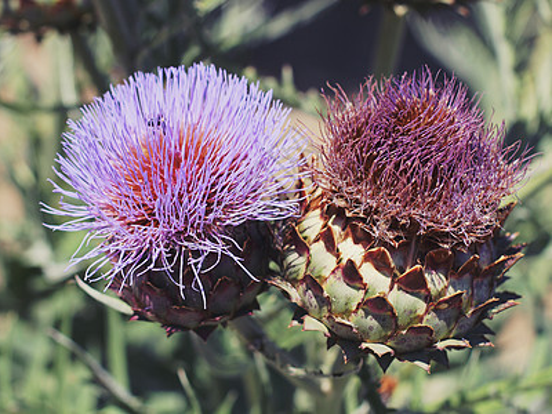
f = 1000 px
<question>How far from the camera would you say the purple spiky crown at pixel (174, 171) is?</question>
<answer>around 260 mm</answer>
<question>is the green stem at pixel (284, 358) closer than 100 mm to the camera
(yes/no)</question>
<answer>no</answer>
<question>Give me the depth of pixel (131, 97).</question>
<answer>around 262 mm</answer>
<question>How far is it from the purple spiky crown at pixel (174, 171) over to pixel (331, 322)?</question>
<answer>around 56 mm</answer>
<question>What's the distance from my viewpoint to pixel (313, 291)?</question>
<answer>around 252 mm</answer>
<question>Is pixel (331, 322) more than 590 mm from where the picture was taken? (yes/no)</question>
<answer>no</answer>
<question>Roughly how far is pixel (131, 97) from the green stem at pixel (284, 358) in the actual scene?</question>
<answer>around 83 mm</answer>
